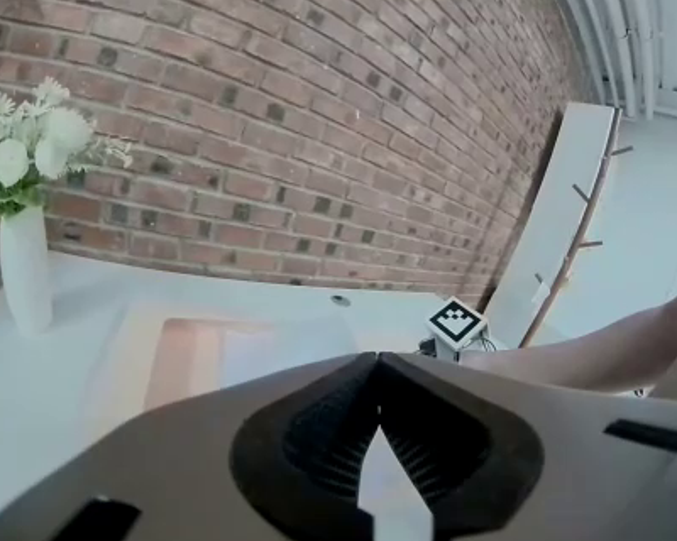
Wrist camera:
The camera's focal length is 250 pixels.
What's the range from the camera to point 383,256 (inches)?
33.4 inches.
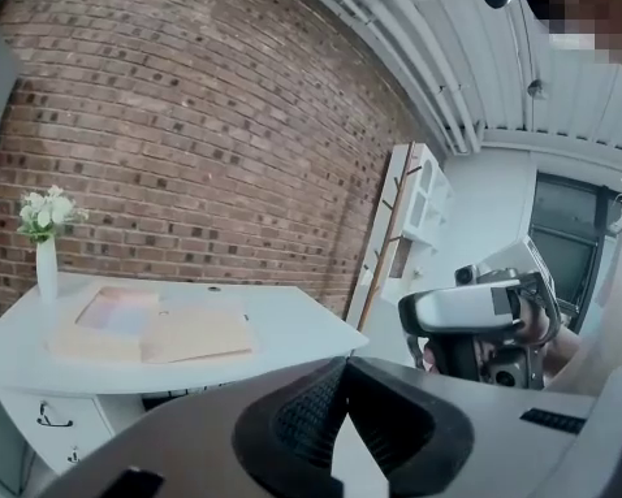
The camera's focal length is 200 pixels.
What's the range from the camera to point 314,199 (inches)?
47.1 inches.
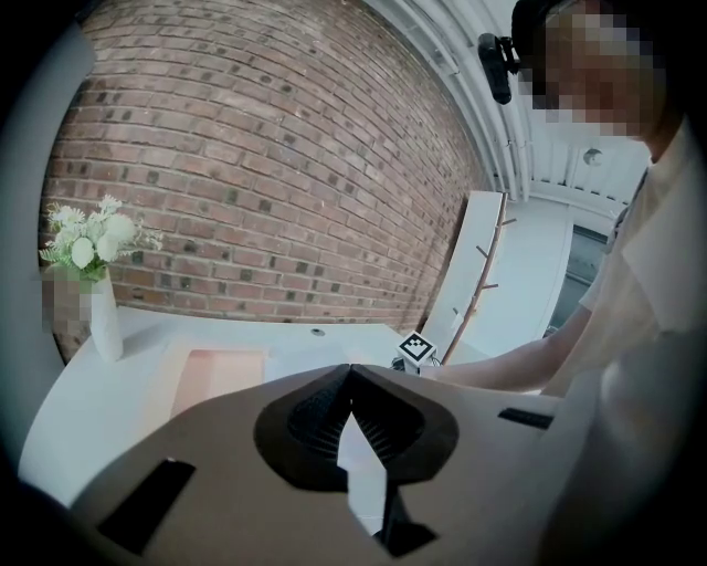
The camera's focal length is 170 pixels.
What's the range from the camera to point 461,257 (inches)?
46.4 inches.
